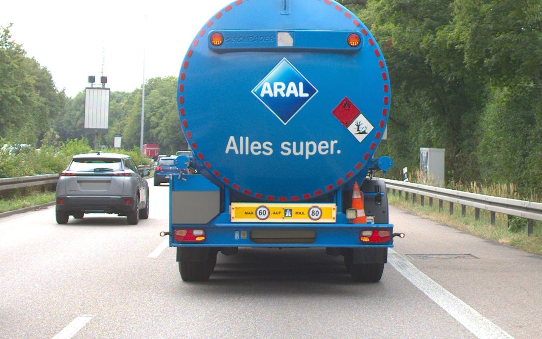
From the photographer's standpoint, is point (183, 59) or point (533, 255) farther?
point (533, 255)

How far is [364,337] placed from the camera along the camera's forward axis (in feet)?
38.4

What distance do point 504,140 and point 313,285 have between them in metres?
32.5

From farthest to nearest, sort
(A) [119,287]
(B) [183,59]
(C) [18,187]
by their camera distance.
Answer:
(C) [18,187] → (A) [119,287] → (B) [183,59]

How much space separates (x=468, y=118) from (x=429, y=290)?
39.8m

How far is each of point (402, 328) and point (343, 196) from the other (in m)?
2.48

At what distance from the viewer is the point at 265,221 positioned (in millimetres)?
16408

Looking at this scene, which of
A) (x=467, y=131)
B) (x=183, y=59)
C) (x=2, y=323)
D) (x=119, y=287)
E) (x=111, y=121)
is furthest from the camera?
(x=111, y=121)

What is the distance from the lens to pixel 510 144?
152 feet

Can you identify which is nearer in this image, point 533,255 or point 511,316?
point 511,316

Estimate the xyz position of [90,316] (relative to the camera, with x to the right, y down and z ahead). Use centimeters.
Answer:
(-173, 140, 1287)

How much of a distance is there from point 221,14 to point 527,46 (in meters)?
23.5

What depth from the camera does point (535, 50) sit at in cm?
3629

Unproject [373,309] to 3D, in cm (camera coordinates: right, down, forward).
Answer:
(105, 143, 1374)

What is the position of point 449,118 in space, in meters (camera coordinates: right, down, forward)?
(7.65, -2.15, 57.38)

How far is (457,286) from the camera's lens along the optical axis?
1627 centimetres

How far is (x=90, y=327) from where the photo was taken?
12123 millimetres

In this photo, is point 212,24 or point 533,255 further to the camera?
point 533,255

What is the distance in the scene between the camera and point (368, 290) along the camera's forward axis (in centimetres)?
1569

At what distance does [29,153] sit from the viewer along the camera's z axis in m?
46.3

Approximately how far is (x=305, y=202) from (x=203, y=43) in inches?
78.1

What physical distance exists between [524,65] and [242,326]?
3156 centimetres

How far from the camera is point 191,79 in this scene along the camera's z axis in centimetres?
1657
